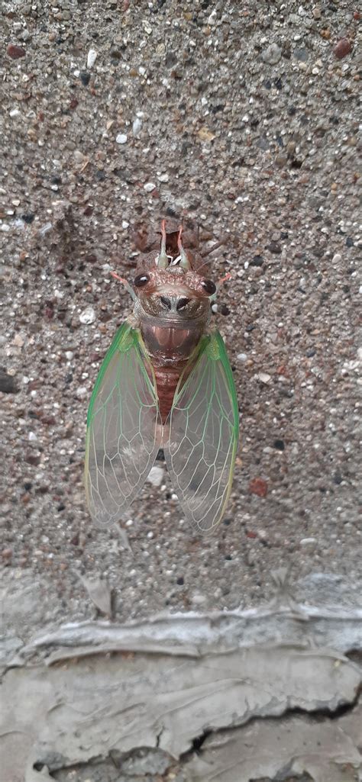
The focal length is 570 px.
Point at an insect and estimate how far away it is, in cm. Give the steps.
Position in the image: (165, 392)
Endpoints: (175, 230), (193, 526)
Apparent size = √((193 − 175)² + (526 − 230)²) = 297 px
Real size ≈ 5.5 cm
Depth = focal length × real size / apparent size = 570 × 5.5 / 297 = 10.6 cm
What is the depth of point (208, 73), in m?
0.10
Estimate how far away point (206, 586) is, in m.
0.12
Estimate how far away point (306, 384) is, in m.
0.11
